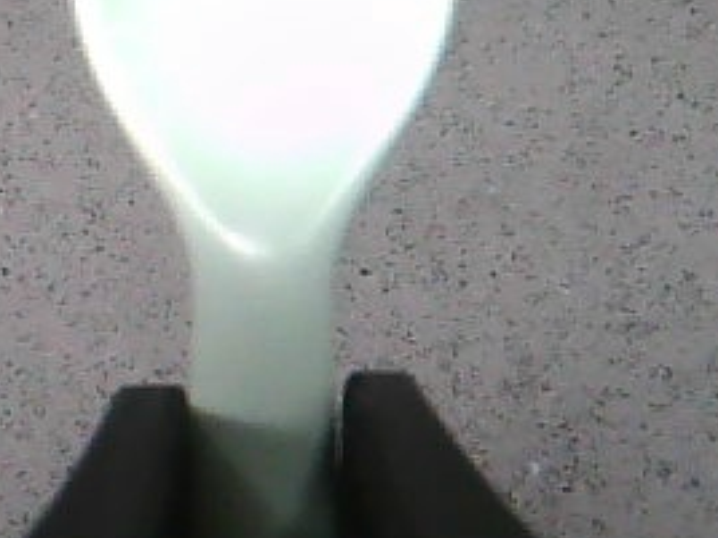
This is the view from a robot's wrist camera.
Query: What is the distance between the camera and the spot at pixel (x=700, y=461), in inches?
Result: 16.4 inches
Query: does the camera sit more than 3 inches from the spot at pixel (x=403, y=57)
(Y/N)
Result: Y
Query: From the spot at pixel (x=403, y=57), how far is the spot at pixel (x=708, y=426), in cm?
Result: 31.9 centimetres
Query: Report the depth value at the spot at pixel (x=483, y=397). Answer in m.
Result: 0.422 metres
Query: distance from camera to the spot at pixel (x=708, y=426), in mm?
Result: 420 millimetres
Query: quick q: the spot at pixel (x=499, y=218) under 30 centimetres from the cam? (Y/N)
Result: N
